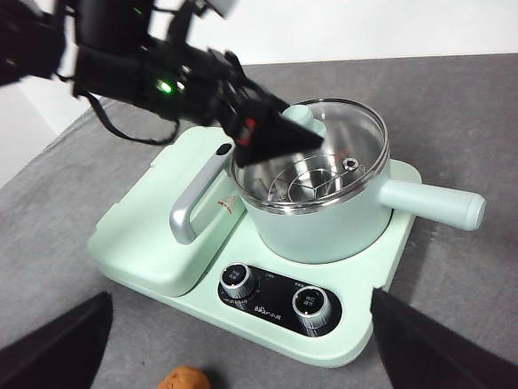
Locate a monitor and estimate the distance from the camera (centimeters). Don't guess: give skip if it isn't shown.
skip
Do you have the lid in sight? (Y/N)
Y
